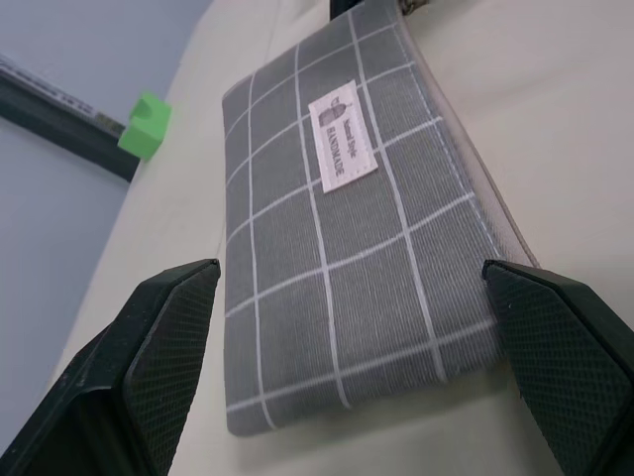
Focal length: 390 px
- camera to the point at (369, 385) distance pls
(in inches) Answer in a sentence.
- It's roughly 4.4 inches from the lens.
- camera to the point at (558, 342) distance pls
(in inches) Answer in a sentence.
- It's roughly 2.8 inches from the lens.
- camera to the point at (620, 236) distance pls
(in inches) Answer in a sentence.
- It's roughly 3.5 inches from the lens.
